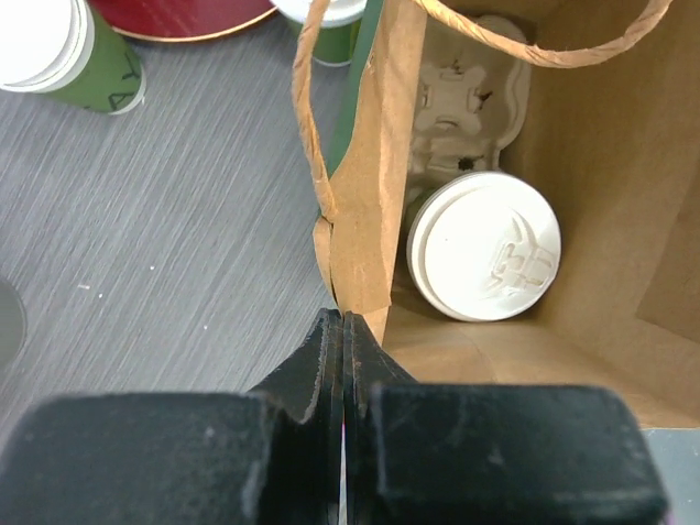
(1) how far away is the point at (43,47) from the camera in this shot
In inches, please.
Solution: Approximately 10.3 in.
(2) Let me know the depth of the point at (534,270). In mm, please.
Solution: Approximately 263 mm.
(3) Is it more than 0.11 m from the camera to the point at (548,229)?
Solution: Yes.
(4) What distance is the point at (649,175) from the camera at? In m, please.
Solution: Approximately 0.201 m.
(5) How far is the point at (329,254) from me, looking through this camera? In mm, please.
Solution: Approximately 144 mm.
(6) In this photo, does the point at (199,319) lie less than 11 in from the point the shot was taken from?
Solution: No.
